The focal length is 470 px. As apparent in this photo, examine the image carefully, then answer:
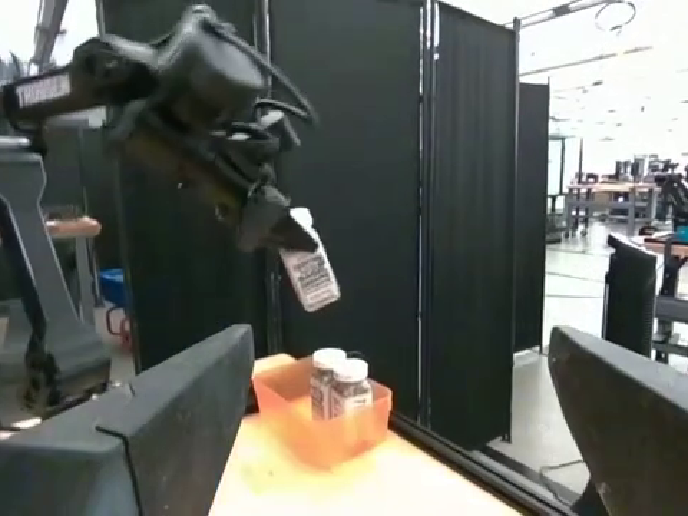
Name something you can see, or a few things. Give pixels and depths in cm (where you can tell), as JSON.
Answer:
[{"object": "lid", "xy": [301, 215]}, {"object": "white-lidded spice jar", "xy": [310, 273], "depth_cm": 49.5}]

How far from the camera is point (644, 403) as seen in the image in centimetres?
7.2

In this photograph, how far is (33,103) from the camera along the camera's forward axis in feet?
1.567

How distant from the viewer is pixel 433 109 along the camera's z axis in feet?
5.104

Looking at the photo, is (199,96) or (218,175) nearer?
(199,96)

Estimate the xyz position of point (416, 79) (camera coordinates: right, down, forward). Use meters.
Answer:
(0.238, -0.587, 1.521)

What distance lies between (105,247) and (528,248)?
2853 millimetres

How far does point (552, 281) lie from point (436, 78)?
3246mm

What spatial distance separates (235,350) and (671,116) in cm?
557.0

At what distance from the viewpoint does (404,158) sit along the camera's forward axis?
1.539 m

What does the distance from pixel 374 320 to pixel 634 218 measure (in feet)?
13.277

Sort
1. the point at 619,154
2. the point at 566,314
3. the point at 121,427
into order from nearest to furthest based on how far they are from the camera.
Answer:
the point at 121,427 → the point at 566,314 → the point at 619,154

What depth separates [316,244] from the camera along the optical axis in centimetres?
48.5

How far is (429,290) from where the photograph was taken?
5.488 ft

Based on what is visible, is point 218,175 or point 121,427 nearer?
point 121,427

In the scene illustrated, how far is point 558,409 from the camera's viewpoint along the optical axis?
2.337 metres

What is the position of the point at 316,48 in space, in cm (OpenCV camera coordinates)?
(-8.1, -61.2, 135.3)

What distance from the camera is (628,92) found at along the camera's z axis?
4609mm
